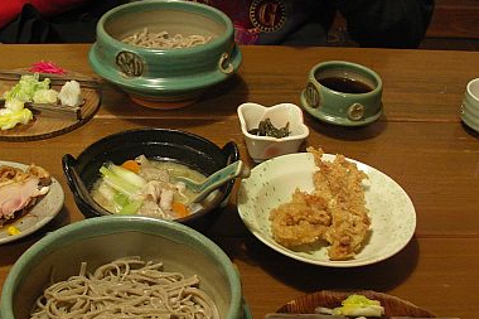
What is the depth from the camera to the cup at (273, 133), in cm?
80.2
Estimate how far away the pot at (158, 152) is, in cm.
68.6
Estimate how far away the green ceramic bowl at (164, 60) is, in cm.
90.9
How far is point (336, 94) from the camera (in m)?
0.839
